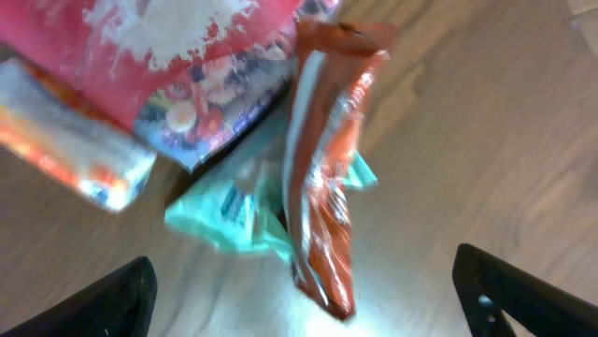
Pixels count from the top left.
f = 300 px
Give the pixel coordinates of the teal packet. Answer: (x=234, y=211)
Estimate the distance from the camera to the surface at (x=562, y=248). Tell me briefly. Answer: Roughly 0.303 metres.
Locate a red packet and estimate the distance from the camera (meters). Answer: (x=177, y=56), 0.135 metres
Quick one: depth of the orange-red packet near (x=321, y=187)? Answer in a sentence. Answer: The camera is 0.153 metres from the orange-red packet near (x=321, y=187).
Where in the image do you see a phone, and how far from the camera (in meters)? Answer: I can't see the phone here.
